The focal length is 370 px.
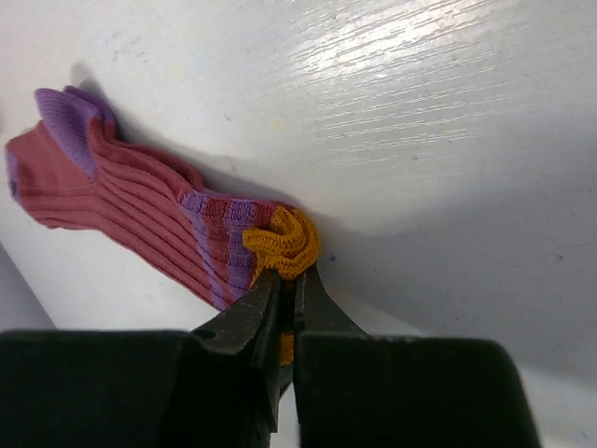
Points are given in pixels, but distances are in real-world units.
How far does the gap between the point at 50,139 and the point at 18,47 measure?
6.9 centimetres

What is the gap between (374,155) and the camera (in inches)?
4.32

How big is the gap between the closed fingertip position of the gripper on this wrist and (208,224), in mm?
40

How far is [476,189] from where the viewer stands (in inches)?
3.80

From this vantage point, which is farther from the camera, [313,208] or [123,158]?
[123,158]

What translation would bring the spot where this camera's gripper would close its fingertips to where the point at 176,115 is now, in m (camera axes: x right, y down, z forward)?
(-0.050, -0.064, 0.007)

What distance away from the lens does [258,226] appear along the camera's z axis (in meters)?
0.14

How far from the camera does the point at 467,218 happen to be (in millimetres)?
102

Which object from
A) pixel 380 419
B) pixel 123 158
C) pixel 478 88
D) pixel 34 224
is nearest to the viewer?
pixel 380 419

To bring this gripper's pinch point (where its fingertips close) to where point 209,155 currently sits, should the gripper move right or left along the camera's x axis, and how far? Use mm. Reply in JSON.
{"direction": "left", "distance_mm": 36}

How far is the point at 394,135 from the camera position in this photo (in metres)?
0.10

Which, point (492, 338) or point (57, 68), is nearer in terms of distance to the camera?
point (492, 338)

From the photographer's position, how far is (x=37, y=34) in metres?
0.20

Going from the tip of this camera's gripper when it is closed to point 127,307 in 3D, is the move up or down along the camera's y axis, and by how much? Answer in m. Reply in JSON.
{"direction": "down", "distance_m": 0.056}

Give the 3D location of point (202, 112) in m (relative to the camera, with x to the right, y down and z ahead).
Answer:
(-0.041, -0.044, 0.146)

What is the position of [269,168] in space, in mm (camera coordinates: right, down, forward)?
(-14, -20, 138)

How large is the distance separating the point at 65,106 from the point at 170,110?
6.4cm

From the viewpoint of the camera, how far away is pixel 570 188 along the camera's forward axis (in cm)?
8.4

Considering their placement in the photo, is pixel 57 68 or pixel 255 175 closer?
pixel 255 175

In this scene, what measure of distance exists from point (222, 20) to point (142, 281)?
20.8 cm

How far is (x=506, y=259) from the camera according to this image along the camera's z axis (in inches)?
3.93

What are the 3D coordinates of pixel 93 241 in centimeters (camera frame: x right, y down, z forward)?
(-17.1, 1.5, 29.3)

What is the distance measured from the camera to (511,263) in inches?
3.92

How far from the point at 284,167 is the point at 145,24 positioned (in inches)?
3.15

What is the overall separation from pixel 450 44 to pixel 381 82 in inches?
0.76

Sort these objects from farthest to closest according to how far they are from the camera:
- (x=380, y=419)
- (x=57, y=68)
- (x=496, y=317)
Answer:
1. (x=57, y=68)
2. (x=496, y=317)
3. (x=380, y=419)
